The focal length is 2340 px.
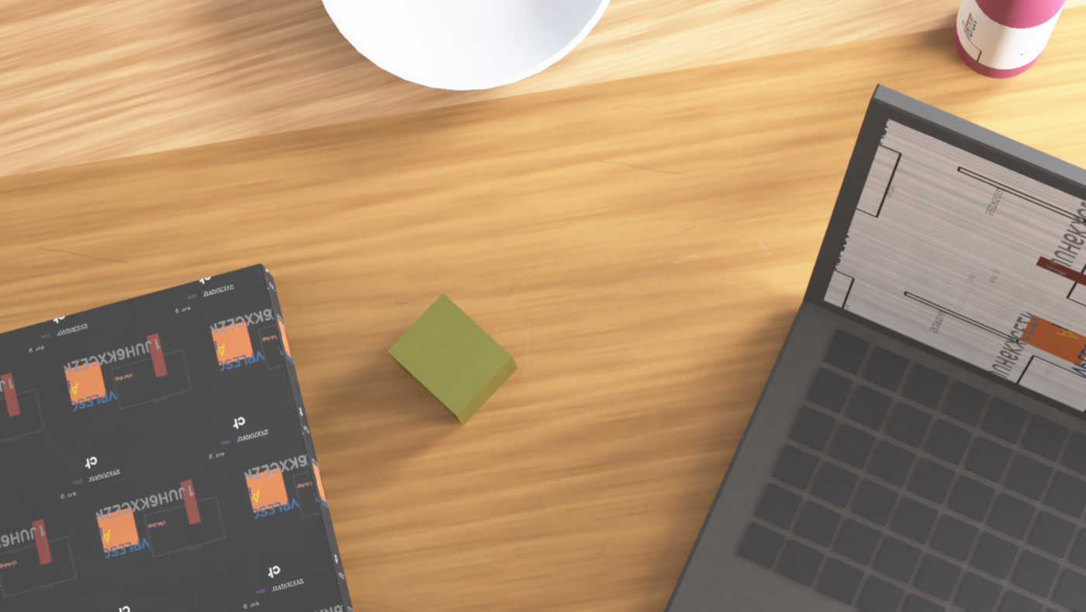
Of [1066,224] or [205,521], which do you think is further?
[205,521]

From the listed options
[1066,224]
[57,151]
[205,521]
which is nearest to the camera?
[1066,224]

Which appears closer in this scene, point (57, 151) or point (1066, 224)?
point (1066, 224)

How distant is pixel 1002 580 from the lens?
102.4 centimetres

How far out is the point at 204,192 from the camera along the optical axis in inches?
43.14

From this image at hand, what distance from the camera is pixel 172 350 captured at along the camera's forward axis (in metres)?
1.051

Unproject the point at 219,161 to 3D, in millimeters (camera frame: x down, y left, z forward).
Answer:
(-68, 152, 1098)

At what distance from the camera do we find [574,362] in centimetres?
106.8

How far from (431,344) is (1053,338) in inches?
10.66

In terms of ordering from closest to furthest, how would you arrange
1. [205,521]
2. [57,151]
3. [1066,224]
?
[1066,224], [205,521], [57,151]

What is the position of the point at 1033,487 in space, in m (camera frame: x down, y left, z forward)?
(0.080, -0.216, 1.030)

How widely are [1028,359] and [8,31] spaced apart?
19.77 inches

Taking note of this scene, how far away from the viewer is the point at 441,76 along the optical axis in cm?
107.3

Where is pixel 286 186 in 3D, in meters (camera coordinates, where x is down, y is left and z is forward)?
(-0.056, 0.120, 1.094)

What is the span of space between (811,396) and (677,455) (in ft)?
0.216

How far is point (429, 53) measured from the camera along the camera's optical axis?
1090 mm

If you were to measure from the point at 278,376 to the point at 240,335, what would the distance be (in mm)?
26

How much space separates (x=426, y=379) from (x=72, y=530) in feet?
0.559

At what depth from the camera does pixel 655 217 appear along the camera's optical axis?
1.079 meters

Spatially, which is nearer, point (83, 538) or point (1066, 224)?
point (1066, 224)

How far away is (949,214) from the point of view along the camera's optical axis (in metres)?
0.934

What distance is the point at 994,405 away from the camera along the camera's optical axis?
103.9 centimetres

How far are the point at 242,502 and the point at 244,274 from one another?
0.103m
